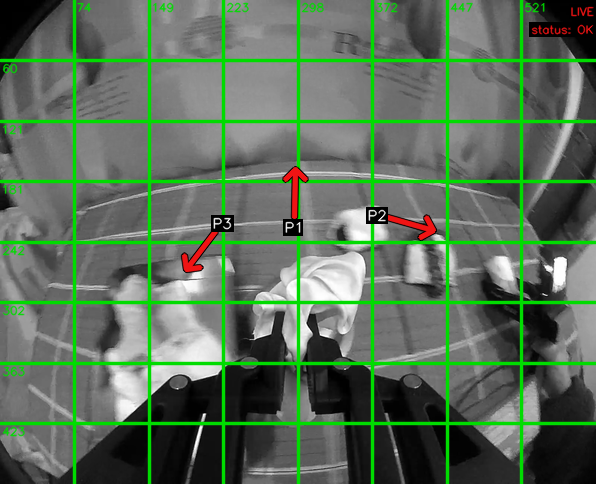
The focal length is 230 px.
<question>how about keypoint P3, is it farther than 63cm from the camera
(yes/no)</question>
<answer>No</answer>
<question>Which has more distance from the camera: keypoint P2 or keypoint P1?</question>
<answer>Keypoint P1</answer>
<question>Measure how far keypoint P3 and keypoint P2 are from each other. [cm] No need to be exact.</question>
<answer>About 35cm</answer>
